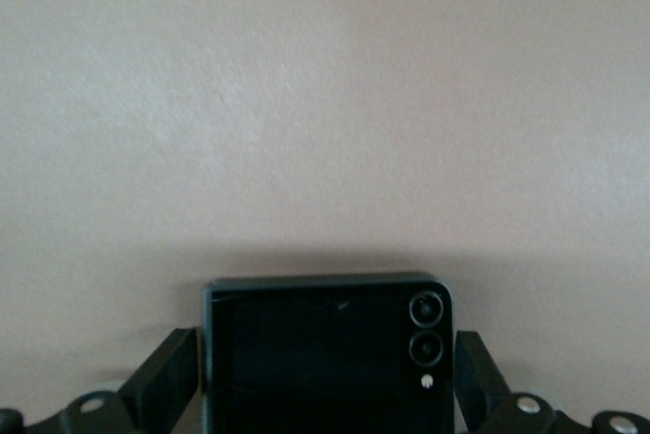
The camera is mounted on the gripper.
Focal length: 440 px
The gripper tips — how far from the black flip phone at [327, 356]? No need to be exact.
0.03 m

